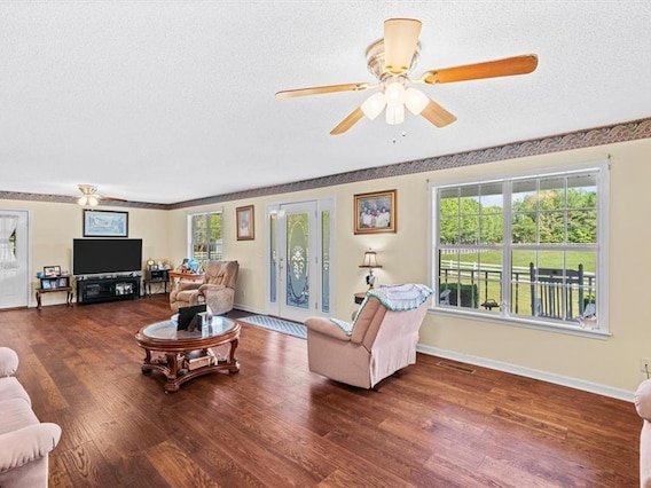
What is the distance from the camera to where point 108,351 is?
4065mm

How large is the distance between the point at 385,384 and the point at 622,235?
248cm

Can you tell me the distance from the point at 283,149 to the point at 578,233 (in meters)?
3.06

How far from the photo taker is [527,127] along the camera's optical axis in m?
3.11

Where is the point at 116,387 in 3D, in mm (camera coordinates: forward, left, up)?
(3058, 1951, -1339)

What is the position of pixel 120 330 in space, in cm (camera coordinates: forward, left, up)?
(501, 312, -132)

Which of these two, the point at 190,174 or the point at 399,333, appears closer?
the point at 399,333

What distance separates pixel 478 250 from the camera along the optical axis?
3949 millimetres

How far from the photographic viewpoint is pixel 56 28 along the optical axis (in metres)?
1.57

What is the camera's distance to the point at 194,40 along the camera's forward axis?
1690mm

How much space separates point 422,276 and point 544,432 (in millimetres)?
2029

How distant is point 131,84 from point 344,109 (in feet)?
4.87

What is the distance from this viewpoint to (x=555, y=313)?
11.6ft

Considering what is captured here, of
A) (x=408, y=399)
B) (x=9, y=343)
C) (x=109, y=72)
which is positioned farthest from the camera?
(x=9, y=343)

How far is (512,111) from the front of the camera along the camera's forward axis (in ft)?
8.93

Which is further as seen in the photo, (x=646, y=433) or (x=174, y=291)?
(x=174, y=291)

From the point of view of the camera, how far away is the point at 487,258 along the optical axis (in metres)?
3.90

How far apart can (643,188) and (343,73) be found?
2.79 metres

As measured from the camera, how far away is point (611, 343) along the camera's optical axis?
10.2ft

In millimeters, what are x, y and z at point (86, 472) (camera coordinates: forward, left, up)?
(1943, 1421, -1357)

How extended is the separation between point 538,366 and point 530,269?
0.97 metres

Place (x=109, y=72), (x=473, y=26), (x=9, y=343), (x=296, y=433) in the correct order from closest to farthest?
(x=473, y=26), (x=109, y=72), (x=296, y=433), (x=9, y=343)
